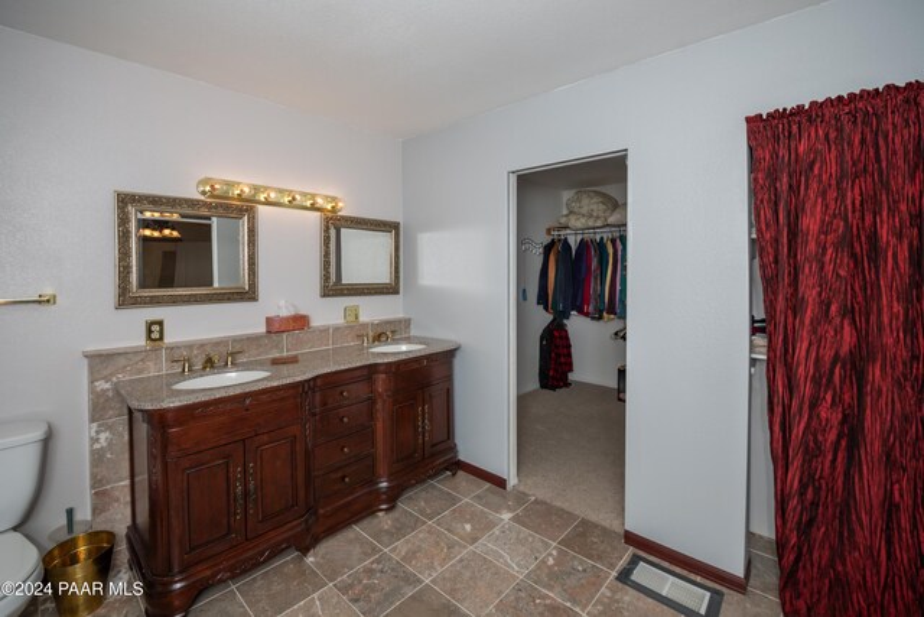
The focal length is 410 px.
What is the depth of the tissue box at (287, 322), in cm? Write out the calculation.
Edge pixels: (265, 324), (310, 321)
Physical span ≈ 27.7 cm
Span in pixels = √((310 - 265)² + (324 - 321)²) = 45 px
Distance = focal length · physical span / span in pixels = 410 · 27.7 / 45 = 252.4 cm
